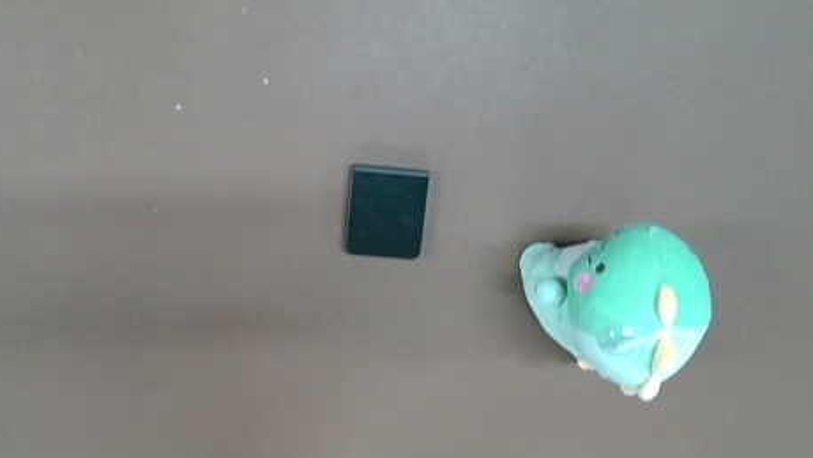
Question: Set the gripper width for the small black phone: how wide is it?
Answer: Looks like 7.2 centimetres.

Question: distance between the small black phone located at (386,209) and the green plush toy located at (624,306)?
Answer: About 23.4 centimetres, straight-line.

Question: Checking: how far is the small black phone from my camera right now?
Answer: I'd estimate 63.6 centimetres.

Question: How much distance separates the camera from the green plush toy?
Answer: Looks like 49.6 centimetres.

